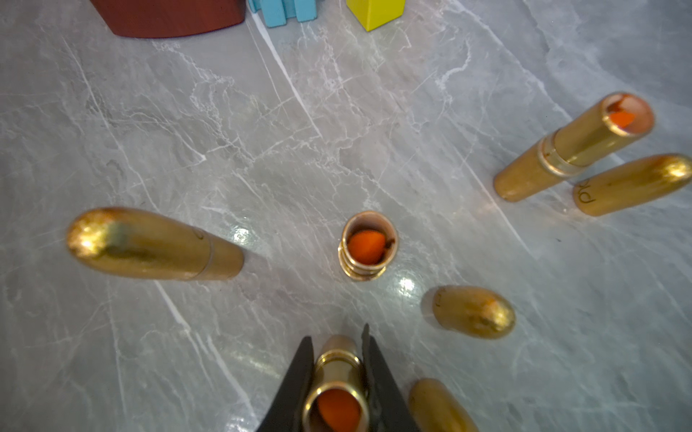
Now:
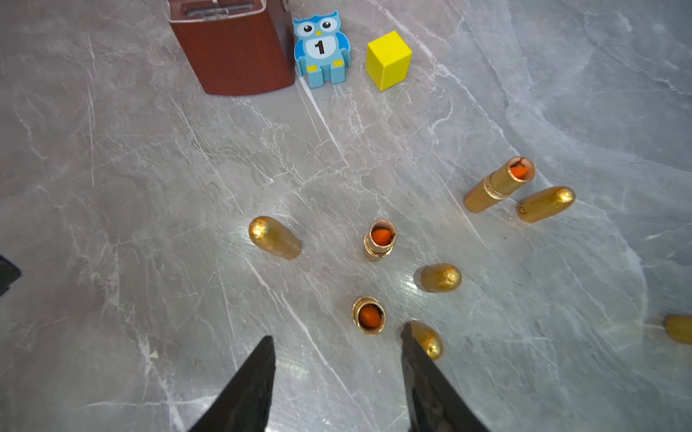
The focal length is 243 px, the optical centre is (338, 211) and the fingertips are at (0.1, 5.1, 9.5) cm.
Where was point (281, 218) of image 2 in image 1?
[214, 214]
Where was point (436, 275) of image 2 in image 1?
[465, 310]
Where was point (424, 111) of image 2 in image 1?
[429, 59]
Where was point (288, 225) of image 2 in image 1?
[222, 226]
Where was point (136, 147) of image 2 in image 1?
[3, 110]
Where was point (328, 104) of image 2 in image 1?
[292, 49]
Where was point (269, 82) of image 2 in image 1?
[206, 19]
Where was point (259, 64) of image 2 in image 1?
out of view
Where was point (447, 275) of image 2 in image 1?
[489, 314]
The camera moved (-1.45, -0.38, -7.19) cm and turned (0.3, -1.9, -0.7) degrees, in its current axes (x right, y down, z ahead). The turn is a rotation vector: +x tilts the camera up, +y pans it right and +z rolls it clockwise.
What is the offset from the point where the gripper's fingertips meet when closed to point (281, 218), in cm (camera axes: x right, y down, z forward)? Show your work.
In image 1: (214, 214)
Lens distortion: small
Without the rotation = (214, 214) rotated by (-0.3, 1.9, 0.7) degrees = (224, 214)
Parallax in x = 224 − 281 = -57 px
Pixels from centre = 224 − 338 = -114 px
Depth = (focal length × move right − pixels from centre × move ahead) / parallax = (243 × (-1.45) − (-114) × (-7.19)) / (-57) = (-352.35 − 819.66) / (-57) = -1172.01 / (-57) = 20.6 cm
Right of the camera = (x − centre x) × depth / focal length = (281 − 338) × 20.6 / 243 = -4.8 cm
Down from the camera = (y − centre y) × depth / focal length = (218 − 211) × 20.6 / 243 = 0.6 cm
From the fingertips = (right, down, depth) − fingertips = (-4.8, 0.6, 20.6) − (0.1, 5.1, 9.5) = (-4.9, -4.5, 11.1) cm
Would the fingertips close on that exact spot? no
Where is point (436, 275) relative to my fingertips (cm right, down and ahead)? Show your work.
In image 1: (465, 310)
Lens distortion: small
Without the rotation = (465, 310) rotated by (-0.3, 1.9, 0.7) degrees = (474, 315)
Parallax in y = 315 − 275 = 40 px
Pixels from centre = 315 − 211 = 104 px
Depth = (focal length × move down − pixels from centre × move ahead) / parallax = (243 × (-0.38) − 104 × (-7.19)) / 40 = (-92.34 − (-747.76)) / 40 = 655.42 / 40 = 16.4 cm
Right of the camera ≈ 6.6 cm
Down from the camera ≈ 4.1 cm
From the fingertips = (right, down, depth) − fingertips = (6.6, 4.1, 16.4) − (0.1, 5.1, 9.5) = (6.5, -1.0, 6.9) cm
Would the fingertips close on that exact spot? no
